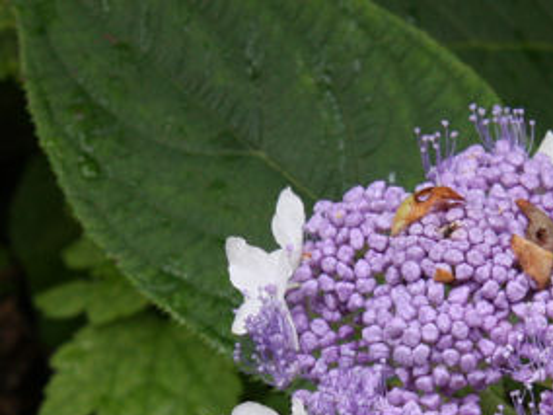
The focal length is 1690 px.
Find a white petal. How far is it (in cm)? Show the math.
Position in the image: (289, 225)
Opposite edges: (287, 188), (293, 269)
Size in pixels = √((293 − 287)² + (269 − 188)²) = 81 px
Actual size ≈ 1.7 cm
Depth = focal length × actual size ÷ size in pixels = 1690 × 1.7 ÷ 81 = 35.5 cm
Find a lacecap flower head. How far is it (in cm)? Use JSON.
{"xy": [460, 338], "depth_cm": 33.2}
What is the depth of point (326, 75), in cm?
41.5
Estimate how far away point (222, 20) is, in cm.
41.0
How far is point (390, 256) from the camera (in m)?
0.347
